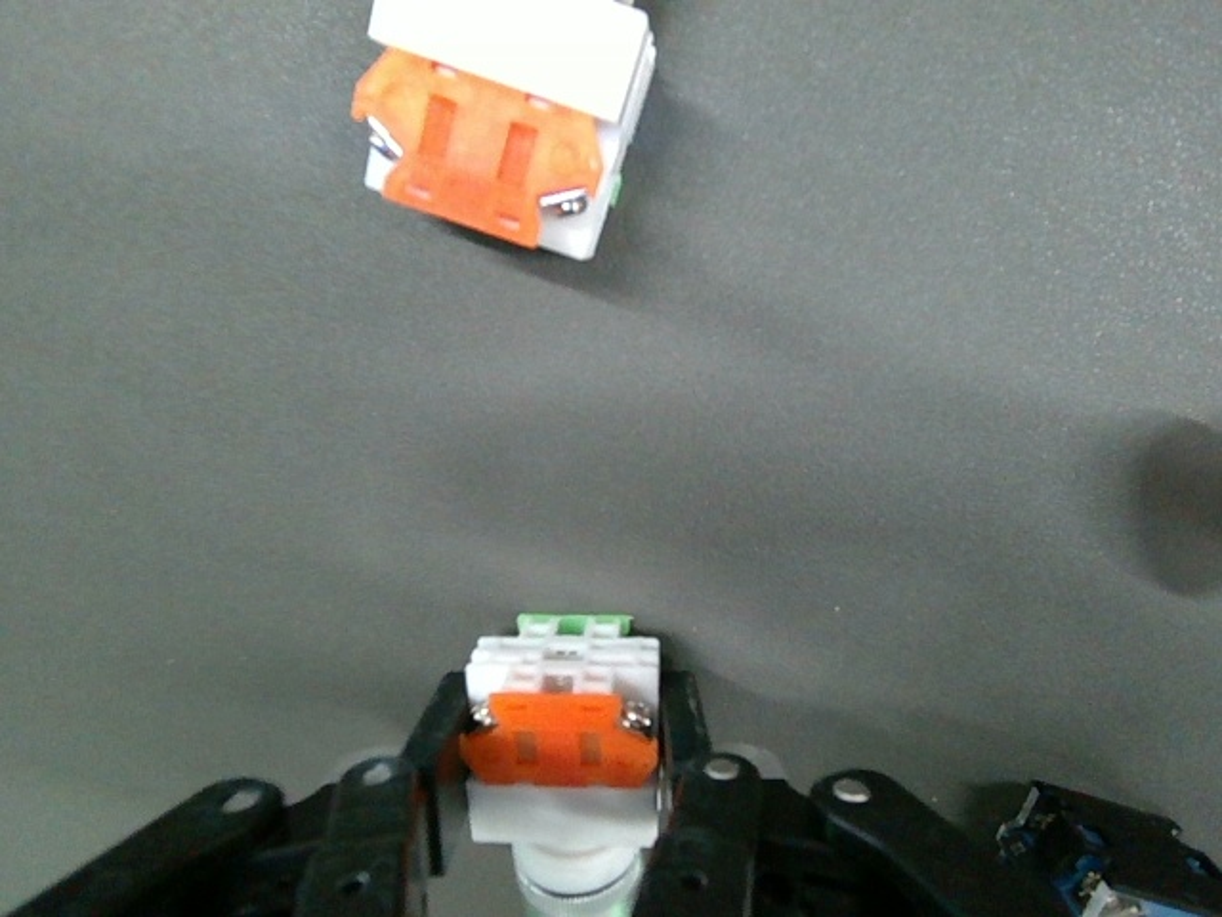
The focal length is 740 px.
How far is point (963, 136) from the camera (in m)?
0.12
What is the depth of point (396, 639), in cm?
16.5
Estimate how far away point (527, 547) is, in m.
0.15
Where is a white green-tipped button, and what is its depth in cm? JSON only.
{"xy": [564, 726], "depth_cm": 13.2}
